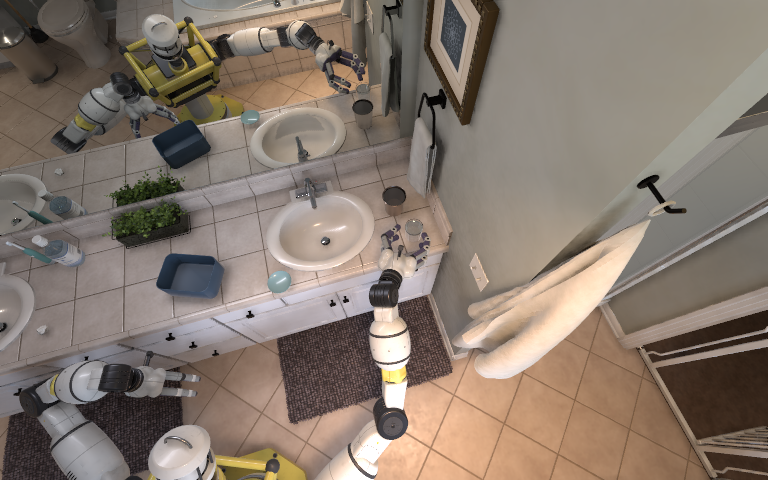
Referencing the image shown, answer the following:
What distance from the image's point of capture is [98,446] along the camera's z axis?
144.7 cm

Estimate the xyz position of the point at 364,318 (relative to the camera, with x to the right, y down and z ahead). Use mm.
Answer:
(-123, 496, 2360)

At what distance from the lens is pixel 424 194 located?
163.8 centimetres

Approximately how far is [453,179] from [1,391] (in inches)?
87.46

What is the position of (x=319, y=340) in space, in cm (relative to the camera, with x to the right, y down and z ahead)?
(-39.8, 62.0, 230.7)

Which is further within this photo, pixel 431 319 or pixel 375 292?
pixel 431 319

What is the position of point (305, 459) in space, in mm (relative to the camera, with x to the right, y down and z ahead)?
(-428, 1198, 2040)

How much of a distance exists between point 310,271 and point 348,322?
2.655 ft

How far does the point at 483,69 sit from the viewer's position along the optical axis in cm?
92.5

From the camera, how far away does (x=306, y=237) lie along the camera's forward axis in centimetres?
185.3

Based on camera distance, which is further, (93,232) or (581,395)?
(581,395)

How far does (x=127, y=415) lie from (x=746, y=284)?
3077 millimetres

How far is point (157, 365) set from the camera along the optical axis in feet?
6.66

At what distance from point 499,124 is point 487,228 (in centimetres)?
35.9

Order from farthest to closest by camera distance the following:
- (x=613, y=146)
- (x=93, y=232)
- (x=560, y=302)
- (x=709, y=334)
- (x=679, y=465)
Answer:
1. (x=709, y=334)
2. (x=679, y=465)
3. (x=93, y=232)
4. (x=560, y=302)
5. (x=613, y=146)

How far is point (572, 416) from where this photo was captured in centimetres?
210.5

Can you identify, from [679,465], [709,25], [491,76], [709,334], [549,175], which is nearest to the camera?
[709,25]

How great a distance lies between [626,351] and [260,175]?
90.76 inches

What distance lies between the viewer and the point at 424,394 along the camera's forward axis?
216.9 centimetres

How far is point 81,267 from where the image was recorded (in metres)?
1.67

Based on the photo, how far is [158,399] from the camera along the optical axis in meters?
2.18

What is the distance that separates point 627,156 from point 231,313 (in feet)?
5.18
